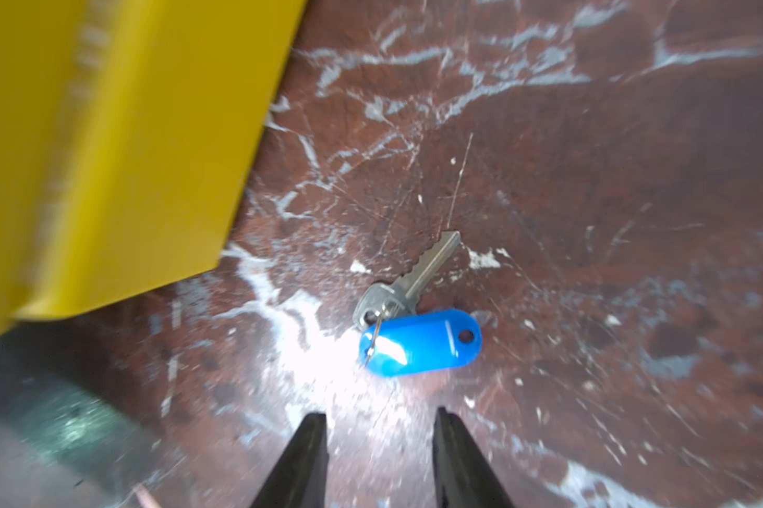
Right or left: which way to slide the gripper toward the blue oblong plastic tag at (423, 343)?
Right
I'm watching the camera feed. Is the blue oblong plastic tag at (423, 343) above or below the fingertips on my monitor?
Above
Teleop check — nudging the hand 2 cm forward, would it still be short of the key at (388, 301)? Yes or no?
Yes
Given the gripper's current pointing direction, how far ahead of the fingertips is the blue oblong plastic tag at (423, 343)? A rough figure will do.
Approx. 4 cm
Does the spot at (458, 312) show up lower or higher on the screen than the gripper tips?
Higher
